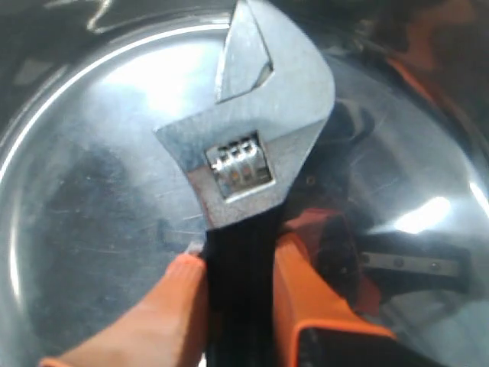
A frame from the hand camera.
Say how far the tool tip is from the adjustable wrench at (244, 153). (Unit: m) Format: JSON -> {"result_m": 0.041}
